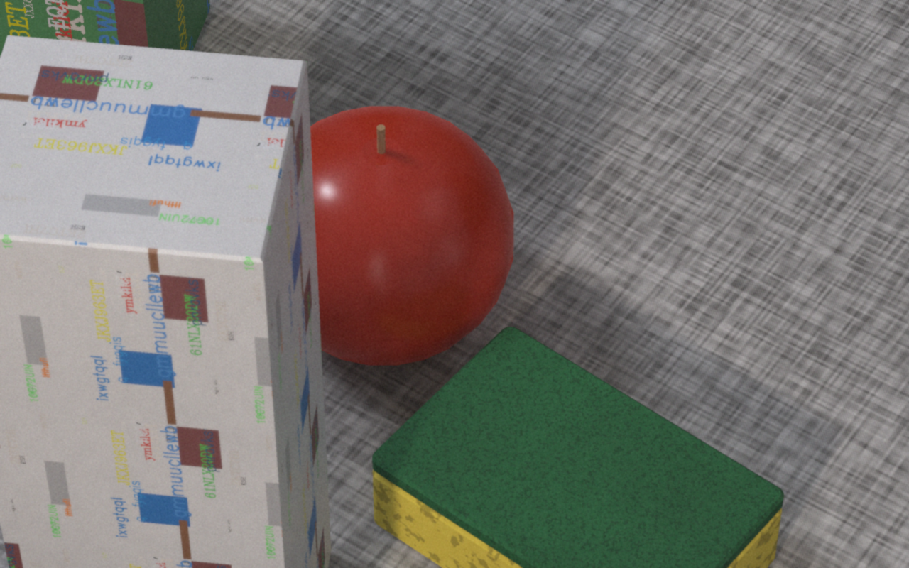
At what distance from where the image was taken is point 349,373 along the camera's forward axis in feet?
2.982

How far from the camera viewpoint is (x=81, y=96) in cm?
70.0

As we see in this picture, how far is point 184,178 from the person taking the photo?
2.237ft

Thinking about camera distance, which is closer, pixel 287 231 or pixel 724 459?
pixel 287 231

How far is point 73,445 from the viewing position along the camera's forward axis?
72.7cm

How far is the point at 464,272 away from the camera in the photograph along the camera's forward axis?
0.867 m

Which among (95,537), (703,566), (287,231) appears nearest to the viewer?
(287,231)

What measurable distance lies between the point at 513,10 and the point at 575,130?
6.3 cm

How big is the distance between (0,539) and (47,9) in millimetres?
183

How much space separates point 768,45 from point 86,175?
384 millimetres

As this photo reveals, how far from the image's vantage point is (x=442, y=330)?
34.47 inches

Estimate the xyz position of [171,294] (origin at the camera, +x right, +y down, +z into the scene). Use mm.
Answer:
(-66, 2, 678)

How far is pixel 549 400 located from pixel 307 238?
0.143m

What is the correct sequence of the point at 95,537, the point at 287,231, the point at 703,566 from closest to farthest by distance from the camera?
the point at 287,231 → the point at 95,537 → the point at 703,566

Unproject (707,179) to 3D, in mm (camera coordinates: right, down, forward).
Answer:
(85, -35, 965)

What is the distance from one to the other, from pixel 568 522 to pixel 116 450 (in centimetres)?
16.0

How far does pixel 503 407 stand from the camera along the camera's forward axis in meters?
0.858

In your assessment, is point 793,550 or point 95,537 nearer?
point 95,537

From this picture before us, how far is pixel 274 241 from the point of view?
0.681 metres

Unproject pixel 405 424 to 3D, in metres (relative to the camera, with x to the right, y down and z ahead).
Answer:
(-0.014, 0.041, 0.854)

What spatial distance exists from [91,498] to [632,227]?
0.878 feet

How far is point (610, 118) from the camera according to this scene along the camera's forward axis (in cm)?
98.3

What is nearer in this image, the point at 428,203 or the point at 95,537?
the point at 95,537
